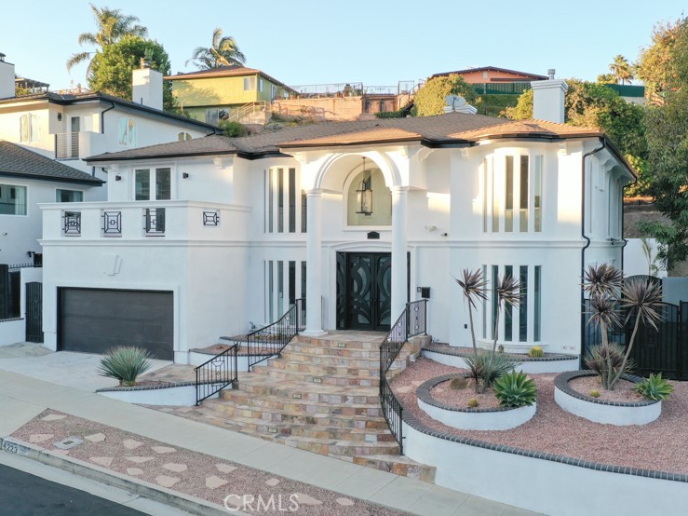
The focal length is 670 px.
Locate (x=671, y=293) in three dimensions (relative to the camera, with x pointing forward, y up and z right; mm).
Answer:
(27107, -1464, 13392)

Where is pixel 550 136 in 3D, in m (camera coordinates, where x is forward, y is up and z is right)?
(15.80, 2.89, 4.92)

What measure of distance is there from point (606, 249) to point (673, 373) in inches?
210

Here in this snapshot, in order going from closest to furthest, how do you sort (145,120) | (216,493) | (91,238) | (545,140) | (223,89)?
(216,493) < (545,140) < (91,238) < (145,120) < (223,89)

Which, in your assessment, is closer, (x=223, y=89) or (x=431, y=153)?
(x=431, y=153)

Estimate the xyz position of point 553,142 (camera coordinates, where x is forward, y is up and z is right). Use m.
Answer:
(16.21, 2.81, 5.11)

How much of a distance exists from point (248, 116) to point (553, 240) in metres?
37.2

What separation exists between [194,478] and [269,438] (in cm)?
230

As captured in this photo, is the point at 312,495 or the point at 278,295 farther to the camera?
the point at 278,295

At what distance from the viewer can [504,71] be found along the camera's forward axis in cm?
7073

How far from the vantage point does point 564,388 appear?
42.8ft

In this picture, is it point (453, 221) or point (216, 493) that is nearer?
point (216, 493)

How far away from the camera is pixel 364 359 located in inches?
623

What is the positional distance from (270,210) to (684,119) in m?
14.6

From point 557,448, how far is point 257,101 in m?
44.9

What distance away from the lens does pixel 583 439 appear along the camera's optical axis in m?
11.5

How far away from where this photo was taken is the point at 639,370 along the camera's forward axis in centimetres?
1512

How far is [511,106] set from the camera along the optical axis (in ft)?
160

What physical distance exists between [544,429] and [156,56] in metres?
47.7

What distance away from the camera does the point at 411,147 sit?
16642 mm

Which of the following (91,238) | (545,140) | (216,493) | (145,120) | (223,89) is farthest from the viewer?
(223,89)

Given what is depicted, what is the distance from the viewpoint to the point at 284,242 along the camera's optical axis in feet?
64.4

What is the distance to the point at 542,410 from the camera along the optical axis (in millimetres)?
12828
